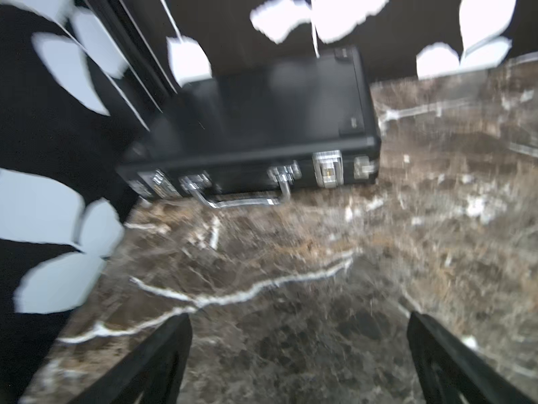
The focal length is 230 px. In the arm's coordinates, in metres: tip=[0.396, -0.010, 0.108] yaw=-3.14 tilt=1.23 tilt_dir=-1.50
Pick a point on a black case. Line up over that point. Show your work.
Black case: pixel (262, 115)
Going straight down, the gripper lands at: (324, 363)
Error right in the image ≈ -0.048 m
Error up in the image ≈ 0.216 m
Image right, in the arm's axes = (cos(yaw), sin(yaw)) = (cos(-3.14), sin(-3.14)) = (-1.000, -0.002)
Image up, in the arm's axes = (-sin(yaw), cos(yaw)) = (0.002, -1.000)
Move = error right × image right + error up × image up = -0.048 × (-1.000, -0.002) + 0.216 × (0.002, -1.000) = (0.048, -0.216) m
Target = tip + move = (0.396, -0.010) + (0.048, -0.216) = (0.444, -0.226) m
Length of the move = √(0.048² + (-0.216)²) = 0.221 m
Lined up before moving (within 0.02 m)? 0.221 ≥ 0.02, so no
